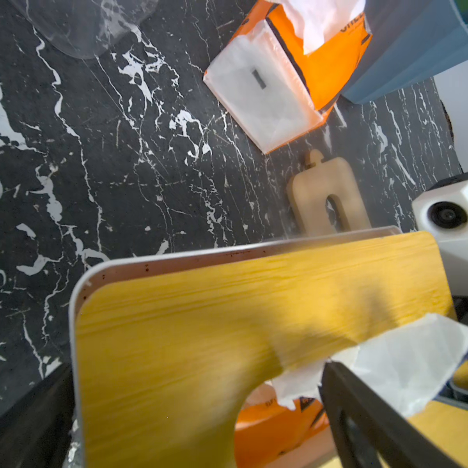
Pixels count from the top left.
In the photo, the sheet near 405,357 is found to the right of the gripper.
The forward distance from the fingertips along the gripper's axis to the sheet near 405,357 is 1.2 centimetres.
